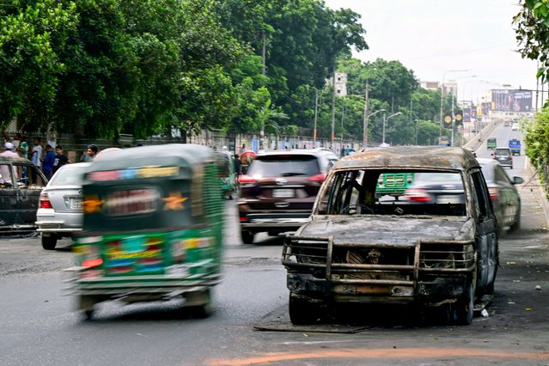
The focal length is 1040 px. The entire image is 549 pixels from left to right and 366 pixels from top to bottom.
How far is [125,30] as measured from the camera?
39531mm

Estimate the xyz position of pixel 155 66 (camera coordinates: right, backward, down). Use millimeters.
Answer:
(-4662, -40781, -4577)

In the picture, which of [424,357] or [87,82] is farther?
[87,82]

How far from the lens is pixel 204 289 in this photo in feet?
34.4

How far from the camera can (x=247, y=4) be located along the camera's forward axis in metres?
77.6

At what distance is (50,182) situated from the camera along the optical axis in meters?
19.8

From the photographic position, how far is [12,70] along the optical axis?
28656 millimetres

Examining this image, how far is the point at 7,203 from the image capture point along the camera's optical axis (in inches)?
847

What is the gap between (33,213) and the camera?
22.1m

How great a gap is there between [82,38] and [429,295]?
29.0 m

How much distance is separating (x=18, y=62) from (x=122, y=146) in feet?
66.2

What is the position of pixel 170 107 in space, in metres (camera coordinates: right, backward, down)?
(-4.52, -45.09, -3.27)

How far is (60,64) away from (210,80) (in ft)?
68.1

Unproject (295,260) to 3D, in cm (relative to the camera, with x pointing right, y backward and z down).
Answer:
(20, -984, 74)

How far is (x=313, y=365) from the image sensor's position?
784cm

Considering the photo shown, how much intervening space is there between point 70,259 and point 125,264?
7420mm

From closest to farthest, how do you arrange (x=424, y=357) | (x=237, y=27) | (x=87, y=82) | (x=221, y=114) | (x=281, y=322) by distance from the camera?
(x=424, y=357) < (x=281, y=322) < (x=87, y=82) < (x=221, y=114) < (x=237, y=27)

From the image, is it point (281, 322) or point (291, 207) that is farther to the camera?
point (291, 207)

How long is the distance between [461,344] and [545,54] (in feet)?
31.8

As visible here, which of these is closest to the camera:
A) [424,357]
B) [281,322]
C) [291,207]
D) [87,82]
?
[424,357]

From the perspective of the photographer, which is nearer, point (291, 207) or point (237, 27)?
point (291, 207)

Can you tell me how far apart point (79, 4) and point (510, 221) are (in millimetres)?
18536

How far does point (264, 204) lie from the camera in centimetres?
1936
